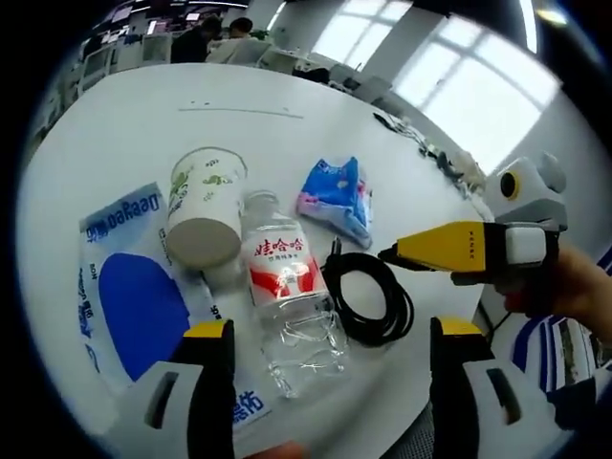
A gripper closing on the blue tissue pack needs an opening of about 0.11 m.
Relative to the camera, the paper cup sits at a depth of 0.11 m.
